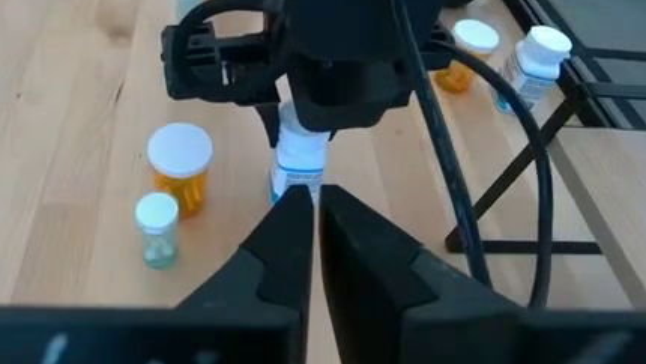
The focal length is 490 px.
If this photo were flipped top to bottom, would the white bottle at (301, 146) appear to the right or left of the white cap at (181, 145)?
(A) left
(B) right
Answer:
(B)
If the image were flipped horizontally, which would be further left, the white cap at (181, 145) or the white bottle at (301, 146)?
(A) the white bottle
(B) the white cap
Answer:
(A)
